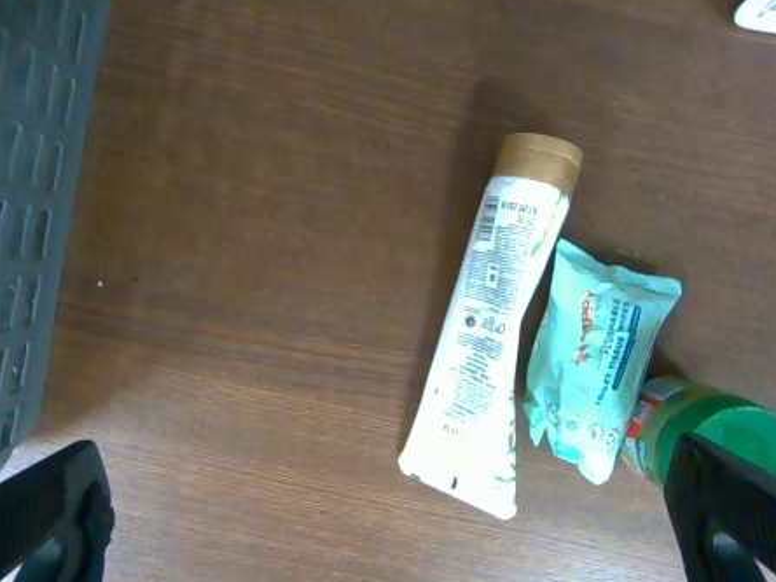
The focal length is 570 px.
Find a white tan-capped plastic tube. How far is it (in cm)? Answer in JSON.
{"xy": [457, 453], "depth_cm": 32.6}
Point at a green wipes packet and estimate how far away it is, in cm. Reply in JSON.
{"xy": [612, 303], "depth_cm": 32.0}
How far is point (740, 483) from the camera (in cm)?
7.5
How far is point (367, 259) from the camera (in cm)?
35.6
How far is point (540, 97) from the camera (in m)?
0.360
